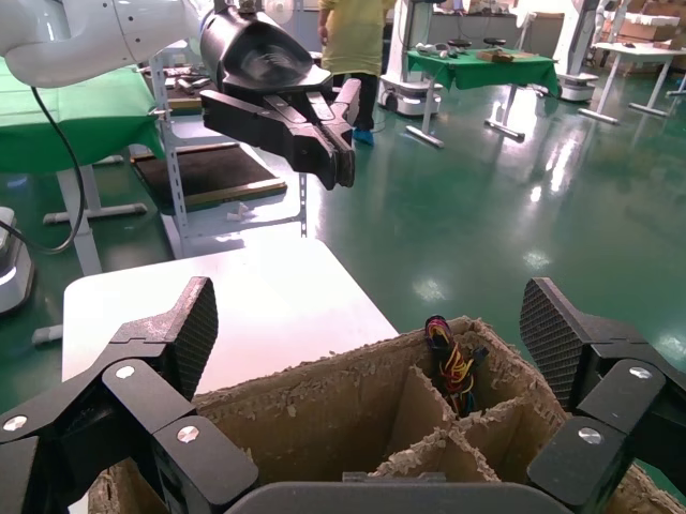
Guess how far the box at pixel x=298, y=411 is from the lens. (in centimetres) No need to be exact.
Depth: 47cm.
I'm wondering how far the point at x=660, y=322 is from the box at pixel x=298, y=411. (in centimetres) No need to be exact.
Straight line: 233cm.
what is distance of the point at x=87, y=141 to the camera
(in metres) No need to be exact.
Roughly 1.35m from the viewpoint.
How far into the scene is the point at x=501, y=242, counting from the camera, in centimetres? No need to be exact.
275cm, roughly.
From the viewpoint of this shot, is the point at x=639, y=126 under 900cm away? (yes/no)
Yes.
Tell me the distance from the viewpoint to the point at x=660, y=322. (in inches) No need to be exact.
About 87in from the camera.
